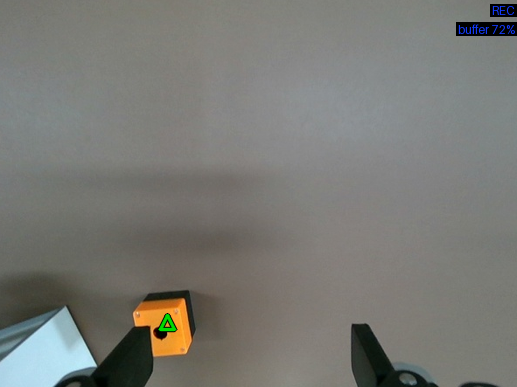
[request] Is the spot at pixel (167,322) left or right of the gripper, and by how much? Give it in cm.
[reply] left 14.7 cm
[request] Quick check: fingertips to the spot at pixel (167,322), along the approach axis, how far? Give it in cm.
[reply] about 33.2 cm
